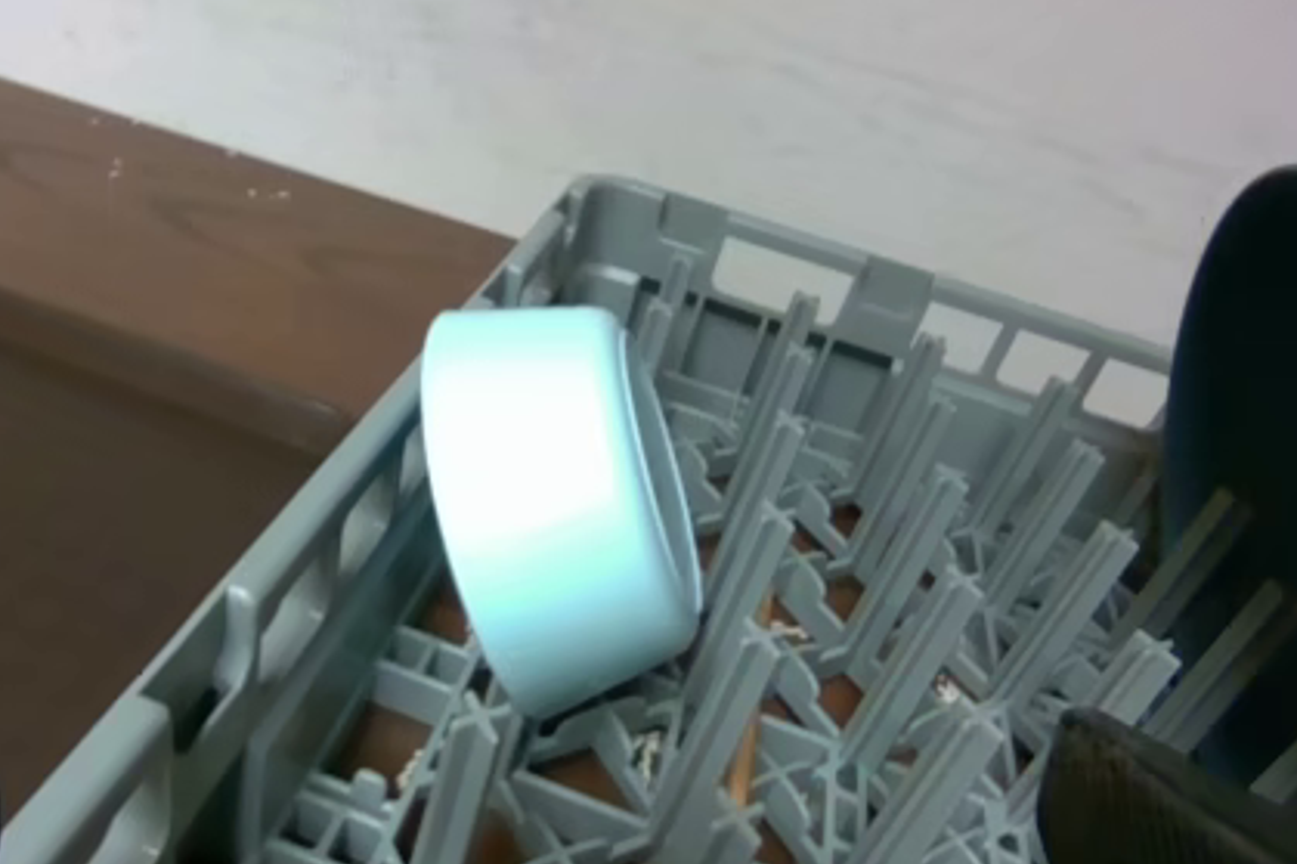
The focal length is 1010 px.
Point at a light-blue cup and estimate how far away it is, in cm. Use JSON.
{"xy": [561, 512], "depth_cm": 23.6}
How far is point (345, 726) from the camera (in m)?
0.284
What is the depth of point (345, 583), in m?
0.258
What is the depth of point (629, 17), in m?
0.552
